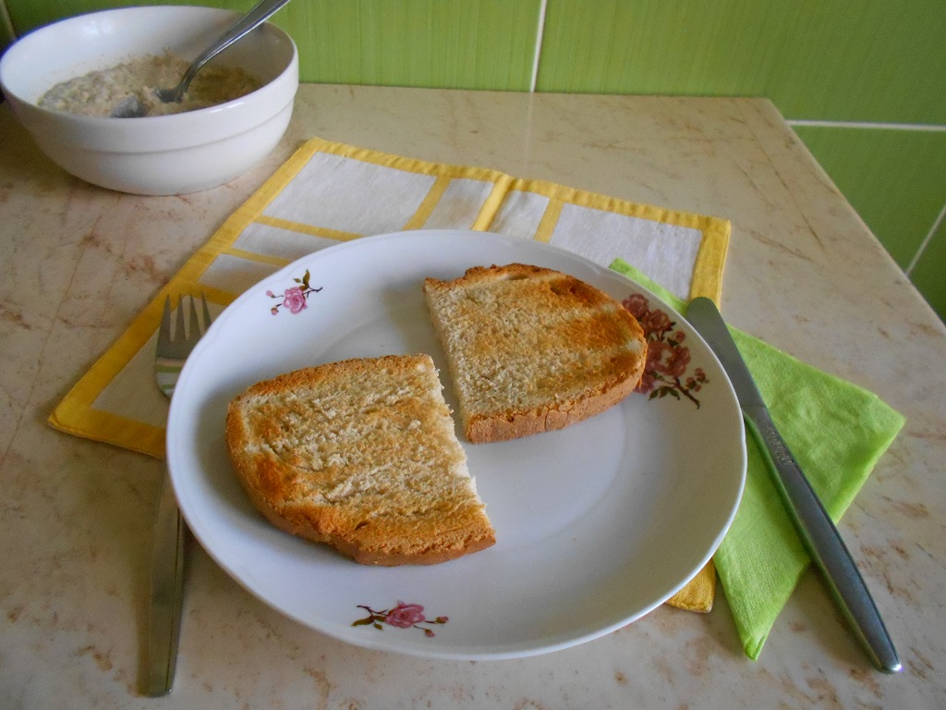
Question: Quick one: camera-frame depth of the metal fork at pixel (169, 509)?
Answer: 36.6 centimeters

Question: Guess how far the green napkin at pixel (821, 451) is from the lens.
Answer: 41.2 centimeters

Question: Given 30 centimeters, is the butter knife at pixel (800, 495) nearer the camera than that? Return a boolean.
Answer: false

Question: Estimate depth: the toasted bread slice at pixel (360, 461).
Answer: 38.0 centimeters

